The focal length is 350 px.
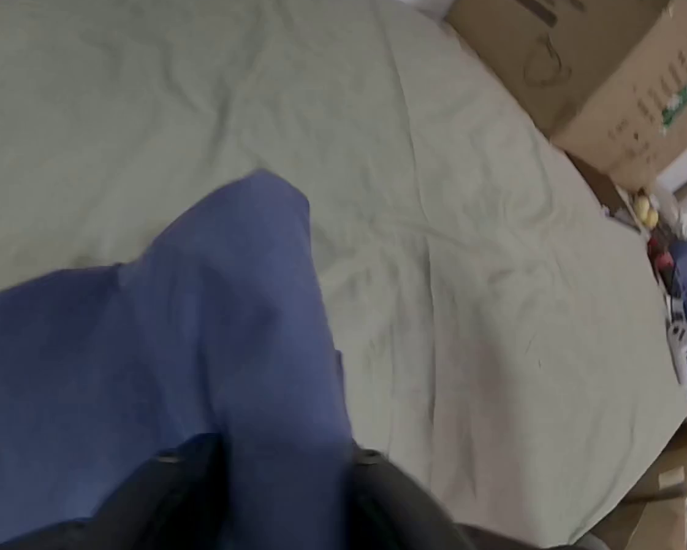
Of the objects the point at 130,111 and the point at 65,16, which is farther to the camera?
the point at 65,16

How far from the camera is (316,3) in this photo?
507mm

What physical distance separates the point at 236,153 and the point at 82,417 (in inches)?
8.14

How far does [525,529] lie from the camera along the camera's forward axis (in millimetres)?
198

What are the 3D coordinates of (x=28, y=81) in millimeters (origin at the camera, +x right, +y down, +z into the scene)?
(-286, -195, 201)

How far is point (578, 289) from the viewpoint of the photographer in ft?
1.217

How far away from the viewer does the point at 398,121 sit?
36.0 centimetres

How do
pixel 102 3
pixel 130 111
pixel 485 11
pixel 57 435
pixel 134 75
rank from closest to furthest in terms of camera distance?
1. pixel 57 435
2. pixel 130 111
3. pixel 134 75
4. pixel 102 3
5. pixel 485 11

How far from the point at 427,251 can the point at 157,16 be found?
0.432m

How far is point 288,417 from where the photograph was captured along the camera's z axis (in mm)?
105

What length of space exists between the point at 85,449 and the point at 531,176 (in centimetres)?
55.9

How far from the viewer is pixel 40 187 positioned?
167mm

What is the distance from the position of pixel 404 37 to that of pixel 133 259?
63.5cm

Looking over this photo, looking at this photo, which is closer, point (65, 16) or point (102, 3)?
point (65, 16)

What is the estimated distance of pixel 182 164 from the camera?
220 mm

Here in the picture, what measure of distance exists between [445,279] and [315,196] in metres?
0.119

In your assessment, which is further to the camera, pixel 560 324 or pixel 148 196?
pixel 560 324

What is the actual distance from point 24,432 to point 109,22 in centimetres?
45.1

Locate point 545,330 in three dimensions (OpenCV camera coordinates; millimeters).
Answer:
(196, 50, 301)

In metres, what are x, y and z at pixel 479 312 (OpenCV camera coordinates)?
(0.110, 0.029, 0.269)

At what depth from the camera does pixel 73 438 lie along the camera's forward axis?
0.108 m

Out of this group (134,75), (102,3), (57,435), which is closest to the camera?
(57,435)

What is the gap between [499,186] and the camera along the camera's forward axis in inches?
15.22
